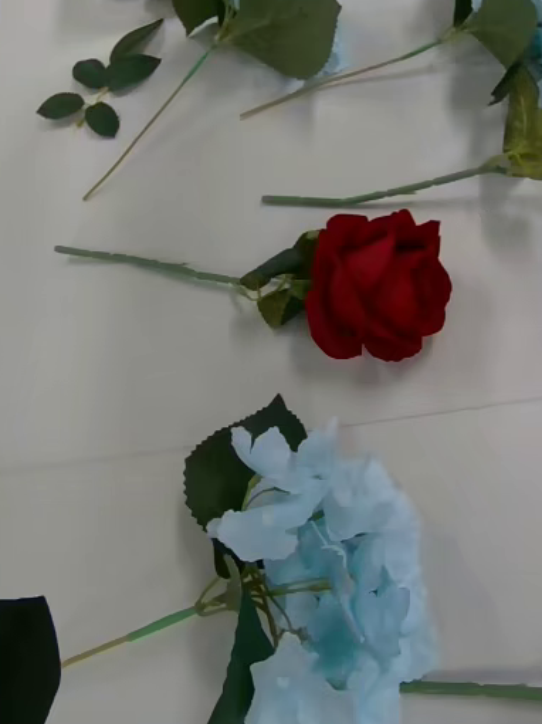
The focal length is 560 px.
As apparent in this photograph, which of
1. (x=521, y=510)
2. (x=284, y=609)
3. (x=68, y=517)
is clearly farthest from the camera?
(x=68, y=517)

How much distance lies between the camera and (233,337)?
393 millimetres

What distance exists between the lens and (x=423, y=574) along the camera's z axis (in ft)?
1.00

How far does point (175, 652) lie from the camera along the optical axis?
0.32m

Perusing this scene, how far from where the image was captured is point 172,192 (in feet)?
1.51

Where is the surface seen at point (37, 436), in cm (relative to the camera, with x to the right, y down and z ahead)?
(-16.6, 5.3, 40.3)

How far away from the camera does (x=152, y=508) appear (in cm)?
36.0

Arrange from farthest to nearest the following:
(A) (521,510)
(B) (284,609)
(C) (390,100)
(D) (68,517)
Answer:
(C) (390,100) > (D) (68,517) > (A) (521,510) > (B) (284,609)

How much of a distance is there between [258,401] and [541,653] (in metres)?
0.21

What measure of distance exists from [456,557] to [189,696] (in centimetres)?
16.5

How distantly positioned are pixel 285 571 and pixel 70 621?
6.76 inches

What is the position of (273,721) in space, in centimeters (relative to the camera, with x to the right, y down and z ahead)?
(0.1, 14.8, 23.5)

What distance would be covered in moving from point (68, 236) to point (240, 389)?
0.22 meters

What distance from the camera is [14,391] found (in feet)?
1.39

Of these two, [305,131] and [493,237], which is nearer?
[493,237]

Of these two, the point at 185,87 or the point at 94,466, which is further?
the point at 185,87

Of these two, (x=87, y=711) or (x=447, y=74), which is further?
(x=447, y=74)

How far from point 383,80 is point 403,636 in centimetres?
41.2

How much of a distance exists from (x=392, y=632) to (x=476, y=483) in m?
0.10

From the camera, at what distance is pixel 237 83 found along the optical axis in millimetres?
494

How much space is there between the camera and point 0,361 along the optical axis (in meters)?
0.44

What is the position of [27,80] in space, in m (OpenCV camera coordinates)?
(-0.254, -0.294, 0.574)

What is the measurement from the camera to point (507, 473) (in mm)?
314
